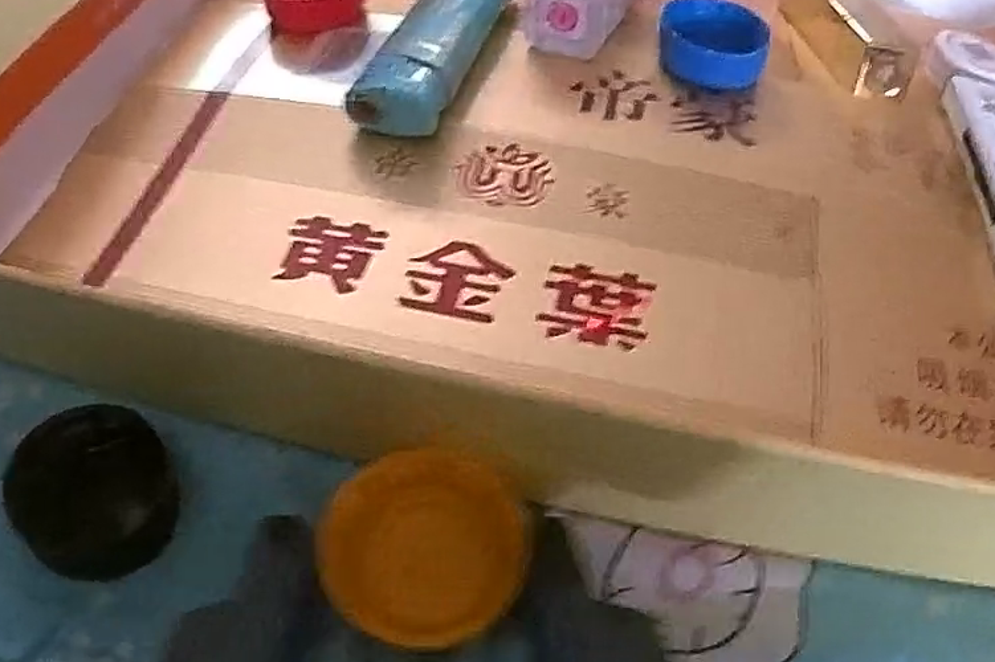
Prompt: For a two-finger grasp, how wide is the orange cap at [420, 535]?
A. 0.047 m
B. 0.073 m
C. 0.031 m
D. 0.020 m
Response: C. 0.031 m

